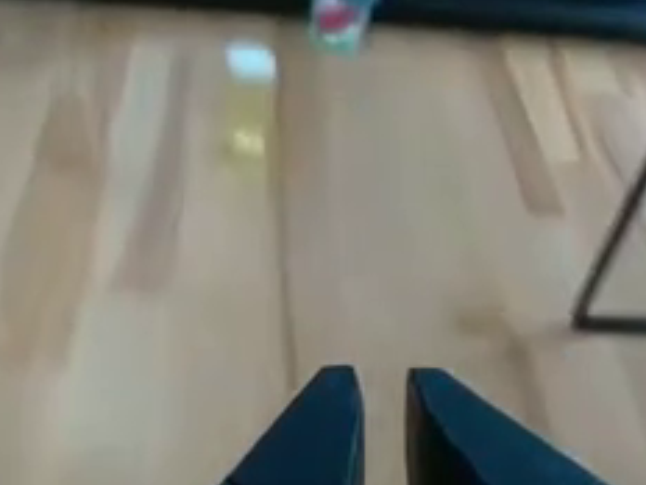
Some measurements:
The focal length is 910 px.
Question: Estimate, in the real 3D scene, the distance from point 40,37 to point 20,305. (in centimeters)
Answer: 24.6 centimetres.

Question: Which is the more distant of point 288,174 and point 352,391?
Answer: Point 288,174.

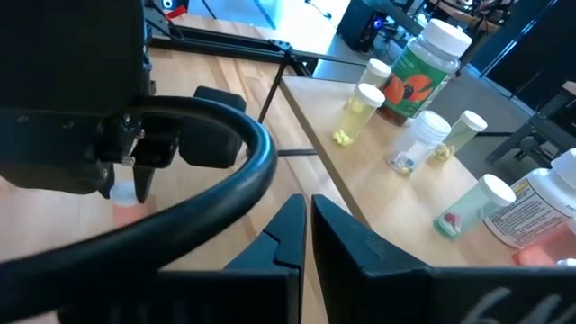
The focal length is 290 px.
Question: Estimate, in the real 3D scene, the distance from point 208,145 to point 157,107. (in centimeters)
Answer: 8.0 centimetres.

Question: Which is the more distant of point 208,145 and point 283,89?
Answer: Point 283,89.

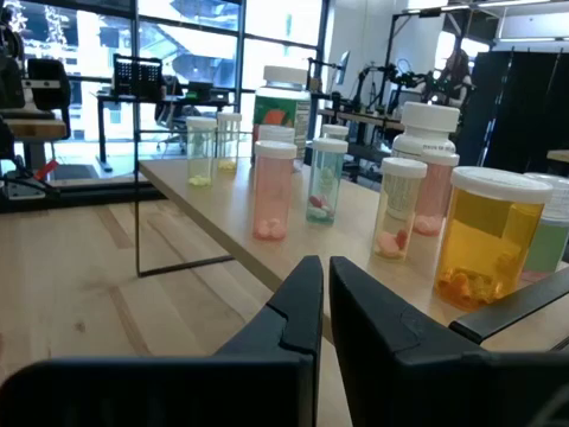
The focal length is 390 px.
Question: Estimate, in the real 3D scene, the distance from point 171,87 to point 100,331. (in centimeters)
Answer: 423.3 centimetres.

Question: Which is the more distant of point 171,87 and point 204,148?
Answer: Point 171,87.

